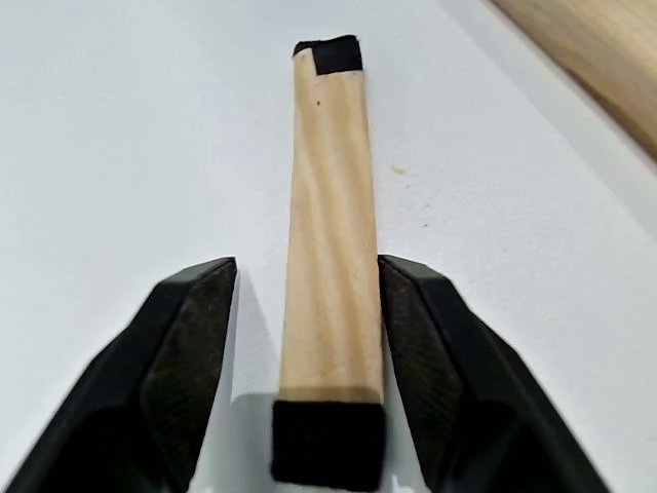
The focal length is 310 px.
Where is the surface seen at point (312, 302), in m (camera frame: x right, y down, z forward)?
(-0.004, 0.012, 0.088)

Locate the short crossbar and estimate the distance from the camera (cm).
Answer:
(332, 227), 9.8 cm

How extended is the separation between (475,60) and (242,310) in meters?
0.133

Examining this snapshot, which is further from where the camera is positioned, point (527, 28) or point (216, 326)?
point (527, 28)

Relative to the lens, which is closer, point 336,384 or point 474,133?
point 336,384

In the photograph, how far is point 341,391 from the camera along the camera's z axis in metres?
0.078

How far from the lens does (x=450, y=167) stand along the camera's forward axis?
0.367 ft

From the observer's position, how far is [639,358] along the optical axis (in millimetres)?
89

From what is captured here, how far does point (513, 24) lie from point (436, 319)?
0.469 ft

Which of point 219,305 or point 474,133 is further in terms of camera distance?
point 474,133

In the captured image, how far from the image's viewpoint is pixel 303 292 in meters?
0.091

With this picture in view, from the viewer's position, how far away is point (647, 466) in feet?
0.262

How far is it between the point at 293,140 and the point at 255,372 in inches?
3.32

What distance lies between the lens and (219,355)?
0.258ft

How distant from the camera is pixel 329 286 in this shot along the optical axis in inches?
3.46

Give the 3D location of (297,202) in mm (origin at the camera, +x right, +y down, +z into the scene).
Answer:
(-10, -19, 104)

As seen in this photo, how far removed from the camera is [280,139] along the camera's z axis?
0.120m

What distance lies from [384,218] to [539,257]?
51 mm
